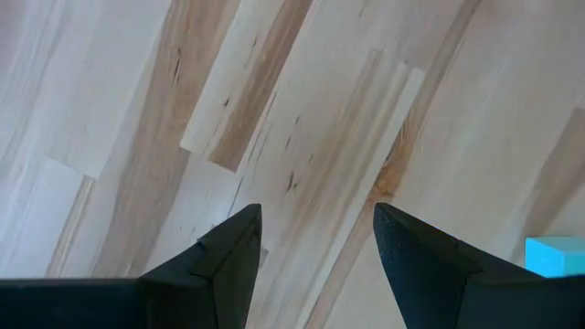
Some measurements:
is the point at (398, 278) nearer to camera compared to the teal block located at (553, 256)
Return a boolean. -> true
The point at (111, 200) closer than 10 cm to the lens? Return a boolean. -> false
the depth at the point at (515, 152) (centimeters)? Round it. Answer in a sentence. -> The distance from the camera to the point at (515, 152) is 20 cm.
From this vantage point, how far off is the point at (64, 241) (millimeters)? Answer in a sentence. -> The camera is separated from the point at (64, 241) by 212 mm.
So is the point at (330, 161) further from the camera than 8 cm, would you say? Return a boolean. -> true
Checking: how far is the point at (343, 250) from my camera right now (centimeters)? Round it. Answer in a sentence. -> The distance from the camera to the point at (343, 250) is 20 cm.
